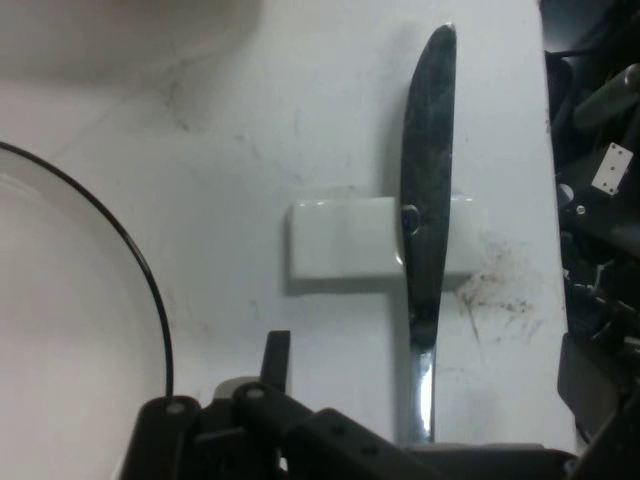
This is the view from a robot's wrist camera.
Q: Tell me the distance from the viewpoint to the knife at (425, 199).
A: roughly 21.6 cm
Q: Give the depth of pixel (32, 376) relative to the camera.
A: roughly 23.0 cm
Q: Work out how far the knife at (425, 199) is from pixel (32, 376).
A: roughly 16.1 cm
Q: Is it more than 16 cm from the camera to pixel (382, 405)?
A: yep
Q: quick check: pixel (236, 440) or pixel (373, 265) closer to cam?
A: pixel (236, 440)
